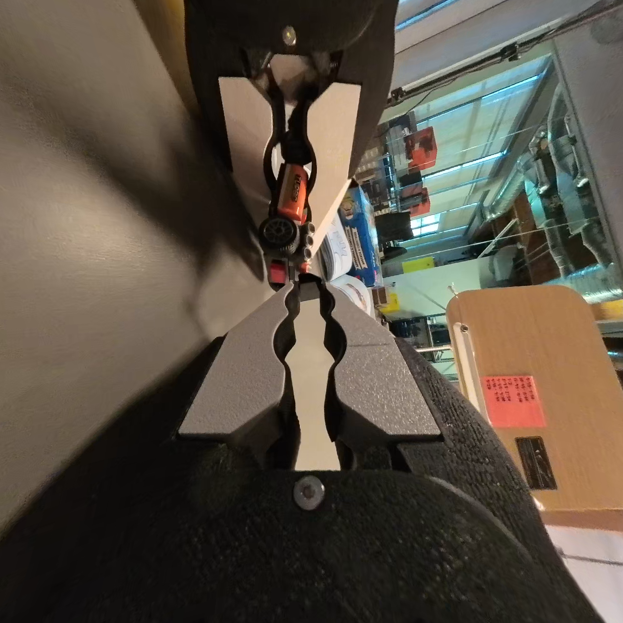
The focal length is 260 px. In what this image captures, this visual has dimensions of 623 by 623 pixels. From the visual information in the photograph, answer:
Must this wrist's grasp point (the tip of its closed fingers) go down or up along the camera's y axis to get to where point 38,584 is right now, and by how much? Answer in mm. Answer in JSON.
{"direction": "down", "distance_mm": 76}

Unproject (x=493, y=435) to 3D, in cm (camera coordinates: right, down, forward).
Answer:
(4.5, 3.1, 6.4)

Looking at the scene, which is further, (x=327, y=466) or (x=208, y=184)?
(x=327, y=466)

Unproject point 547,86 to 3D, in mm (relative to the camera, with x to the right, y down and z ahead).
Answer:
(3037, -2891, 3363)

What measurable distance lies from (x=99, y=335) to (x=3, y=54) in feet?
0.26

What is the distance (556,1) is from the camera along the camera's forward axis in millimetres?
2316

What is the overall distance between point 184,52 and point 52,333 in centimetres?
15.7

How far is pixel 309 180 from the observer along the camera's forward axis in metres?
0.16

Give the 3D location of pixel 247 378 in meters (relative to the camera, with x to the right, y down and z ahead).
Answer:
(-0.019, 0.020, 0.079)

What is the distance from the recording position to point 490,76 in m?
2.77

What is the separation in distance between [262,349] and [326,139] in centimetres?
11.4

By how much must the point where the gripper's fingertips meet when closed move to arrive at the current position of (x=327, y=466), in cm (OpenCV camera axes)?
(1.5, 14.9, 7.5)

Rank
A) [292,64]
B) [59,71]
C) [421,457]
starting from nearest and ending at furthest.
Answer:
[421,457] < [59,71] < [292,64]

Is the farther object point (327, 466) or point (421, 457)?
point (327, 466)

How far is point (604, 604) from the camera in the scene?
332.1cm

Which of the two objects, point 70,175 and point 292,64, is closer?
point 70,175

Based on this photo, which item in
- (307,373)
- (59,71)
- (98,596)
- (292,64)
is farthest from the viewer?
(307,373)

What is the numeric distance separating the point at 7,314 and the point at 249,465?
0.221 ft

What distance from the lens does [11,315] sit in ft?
0.21

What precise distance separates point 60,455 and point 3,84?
0.318 feet

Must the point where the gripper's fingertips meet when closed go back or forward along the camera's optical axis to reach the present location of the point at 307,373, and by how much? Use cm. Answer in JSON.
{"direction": "forward", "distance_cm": 6.7}

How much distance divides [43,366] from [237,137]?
130mm

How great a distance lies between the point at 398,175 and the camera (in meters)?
3.91

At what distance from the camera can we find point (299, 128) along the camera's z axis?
0.491 feet

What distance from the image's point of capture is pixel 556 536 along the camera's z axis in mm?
3612

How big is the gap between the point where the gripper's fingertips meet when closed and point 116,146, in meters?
0.10

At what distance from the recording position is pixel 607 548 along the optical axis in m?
3.39
